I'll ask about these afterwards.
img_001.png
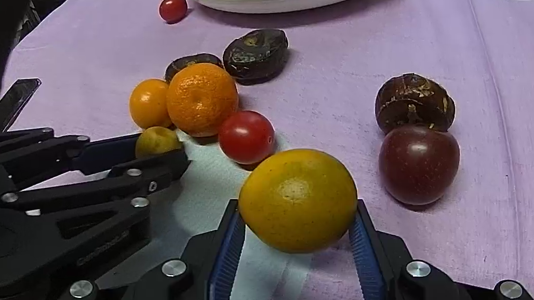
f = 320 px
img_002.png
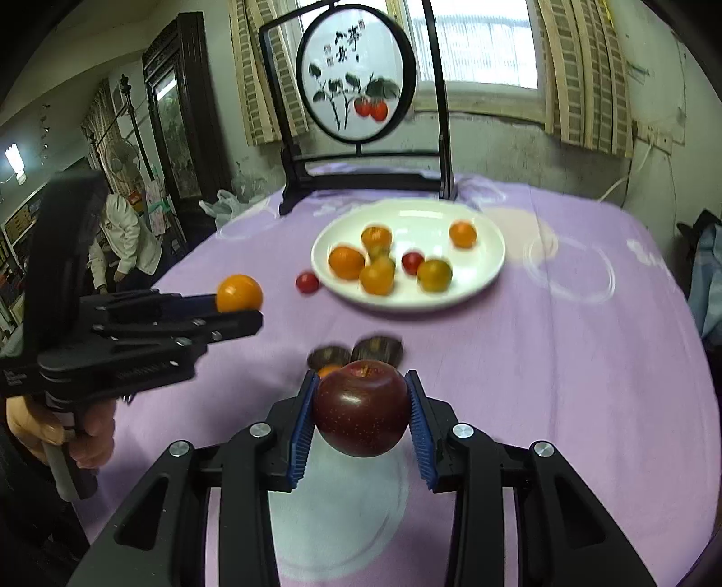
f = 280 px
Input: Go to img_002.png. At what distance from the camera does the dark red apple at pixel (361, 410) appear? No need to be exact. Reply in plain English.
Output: 9 cm from the camera.
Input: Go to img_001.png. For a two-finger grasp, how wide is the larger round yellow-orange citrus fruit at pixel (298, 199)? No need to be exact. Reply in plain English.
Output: 4 cm
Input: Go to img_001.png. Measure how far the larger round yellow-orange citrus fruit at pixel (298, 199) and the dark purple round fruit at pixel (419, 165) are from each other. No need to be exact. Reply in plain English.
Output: 6 cm
